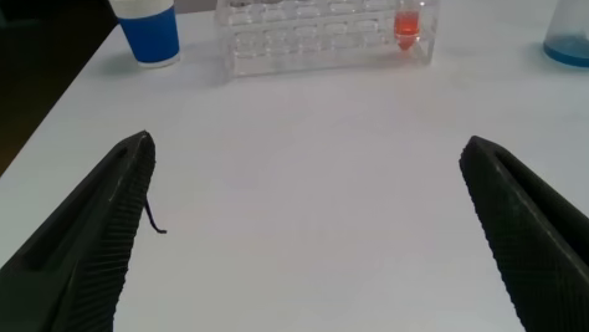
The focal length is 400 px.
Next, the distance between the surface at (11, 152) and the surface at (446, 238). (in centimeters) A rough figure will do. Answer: 199
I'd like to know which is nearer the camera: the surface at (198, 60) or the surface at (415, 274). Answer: surface at (415, 274)
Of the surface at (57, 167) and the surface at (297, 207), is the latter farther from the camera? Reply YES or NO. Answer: NO.
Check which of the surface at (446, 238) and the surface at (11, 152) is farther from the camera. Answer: surface at (11, 152)
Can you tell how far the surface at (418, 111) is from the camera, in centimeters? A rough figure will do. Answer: 39
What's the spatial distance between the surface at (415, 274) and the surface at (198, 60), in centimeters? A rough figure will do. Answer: 38
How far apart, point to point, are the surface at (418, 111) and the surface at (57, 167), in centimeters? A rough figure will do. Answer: 35
